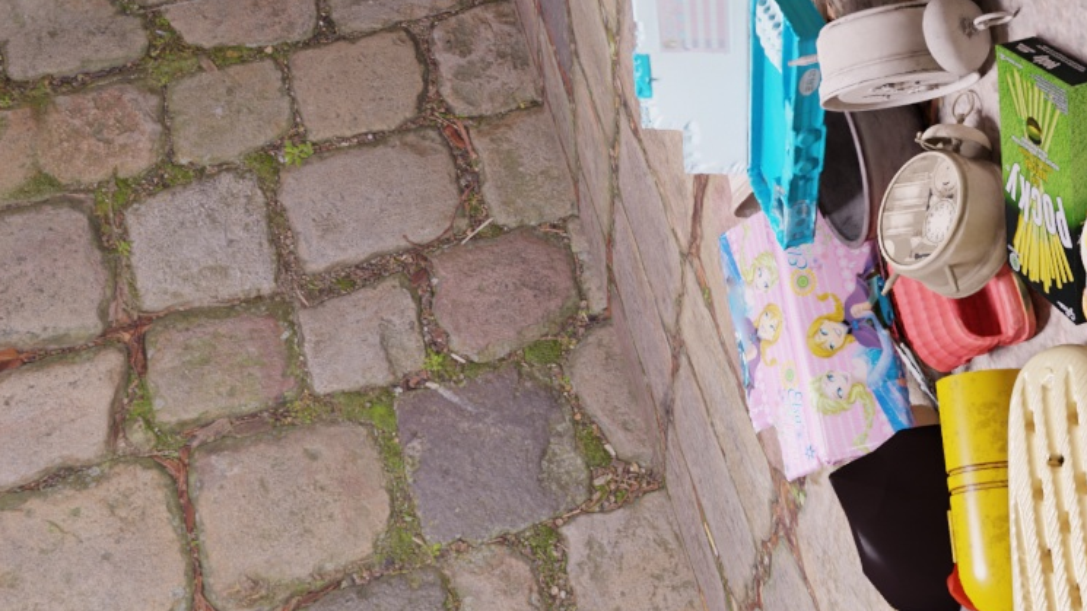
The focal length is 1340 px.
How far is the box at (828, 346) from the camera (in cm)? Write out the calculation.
Opposite edges: (762, 213), (830, 467)
True size ≈ 21.4 cm
Size in pixels = sqrt((830 - 762)^2 + (467 - 213)^2) = 263 px
Distance = focal length * true size / size in pixels = 1340 * 21.4 / 263 = 109.0 cm
